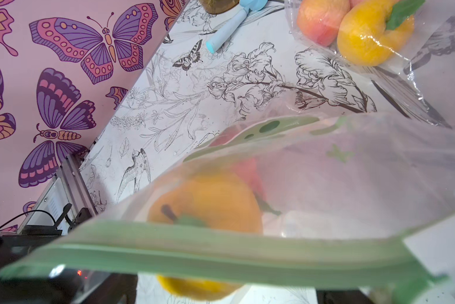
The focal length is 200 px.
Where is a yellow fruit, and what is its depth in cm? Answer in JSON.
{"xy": [368, 44], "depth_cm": 23.1}
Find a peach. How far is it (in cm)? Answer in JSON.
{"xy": [324, 6], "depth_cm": 25.9}
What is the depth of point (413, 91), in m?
0.241
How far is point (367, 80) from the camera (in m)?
0.269
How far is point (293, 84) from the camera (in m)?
0.318
